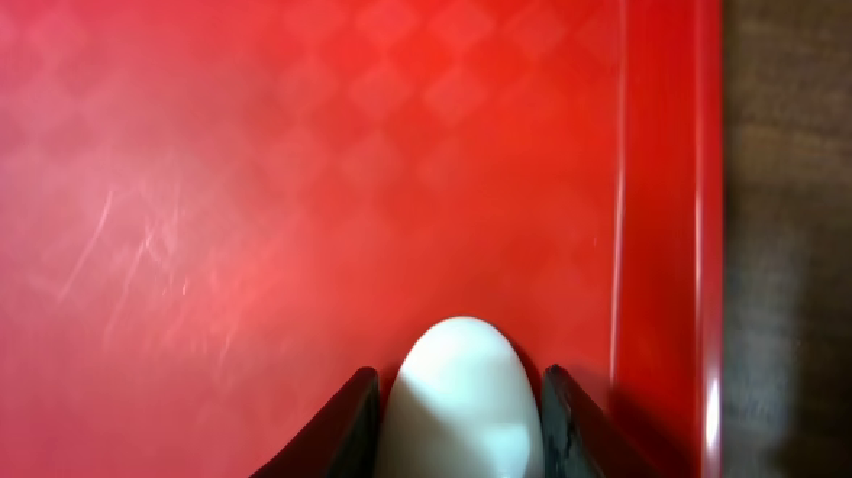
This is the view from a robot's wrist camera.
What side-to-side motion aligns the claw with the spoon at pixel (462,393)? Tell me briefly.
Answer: 1 mm to the right.
